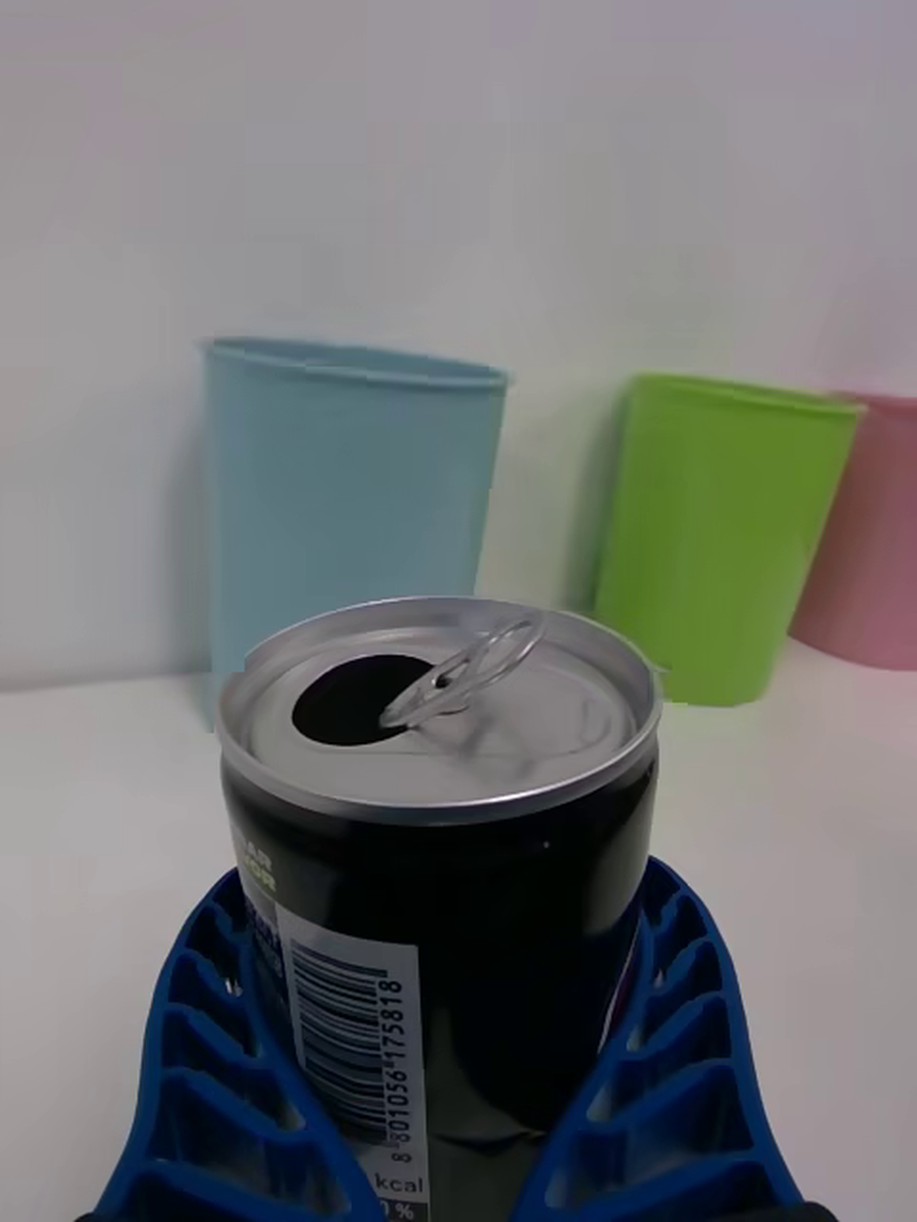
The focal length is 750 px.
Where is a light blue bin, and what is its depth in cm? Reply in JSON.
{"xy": [310, 478], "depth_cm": 34.4}
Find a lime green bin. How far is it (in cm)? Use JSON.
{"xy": [715, 524], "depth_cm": 51.3}
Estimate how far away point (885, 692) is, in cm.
61.6
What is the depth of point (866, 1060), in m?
0.285
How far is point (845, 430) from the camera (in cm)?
48.9
